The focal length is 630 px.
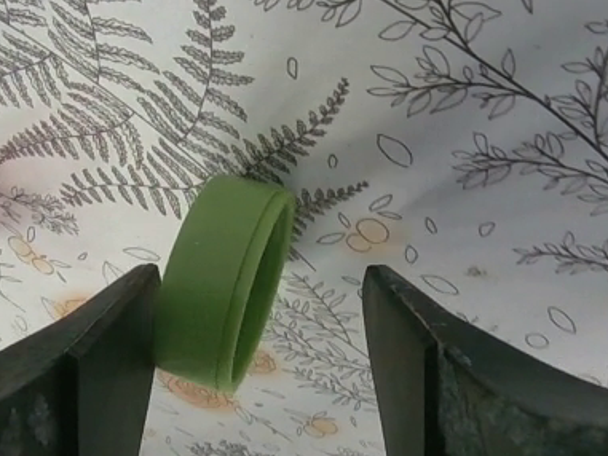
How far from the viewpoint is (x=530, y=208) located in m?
0.14

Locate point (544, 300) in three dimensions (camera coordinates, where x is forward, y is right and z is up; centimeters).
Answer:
(16.4, 6.1, -1.8)

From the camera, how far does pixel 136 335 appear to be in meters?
0.12

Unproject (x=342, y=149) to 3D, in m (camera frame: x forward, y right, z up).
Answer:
(0.145, 0.009, 0.018)

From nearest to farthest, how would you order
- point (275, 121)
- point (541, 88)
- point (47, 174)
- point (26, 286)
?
point (541, 88)
point (275, 121)
point (47, 174)
point (26, 286)

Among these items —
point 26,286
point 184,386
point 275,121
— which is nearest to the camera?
point 275,121

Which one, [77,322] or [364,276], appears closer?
[77,322]

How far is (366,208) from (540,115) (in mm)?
47

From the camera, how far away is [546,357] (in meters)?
0.18

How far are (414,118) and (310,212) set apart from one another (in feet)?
0.13

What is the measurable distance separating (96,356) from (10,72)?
0.312ft

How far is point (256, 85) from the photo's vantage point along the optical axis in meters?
0.14

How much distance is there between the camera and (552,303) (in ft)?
0.54

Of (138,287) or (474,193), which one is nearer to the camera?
(138,287)

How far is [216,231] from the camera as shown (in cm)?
13.5

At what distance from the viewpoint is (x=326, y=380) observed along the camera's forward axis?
218 mm

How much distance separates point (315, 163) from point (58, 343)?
7.8cm

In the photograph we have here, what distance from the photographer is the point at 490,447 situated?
6.9 cm

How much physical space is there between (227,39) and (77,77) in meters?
0.04

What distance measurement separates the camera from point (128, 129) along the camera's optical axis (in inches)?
6.23

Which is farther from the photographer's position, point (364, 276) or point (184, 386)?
point (184, 386)

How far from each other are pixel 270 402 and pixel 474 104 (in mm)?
151

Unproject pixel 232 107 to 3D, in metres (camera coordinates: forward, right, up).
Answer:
(0.145, -0.017, 0.028)
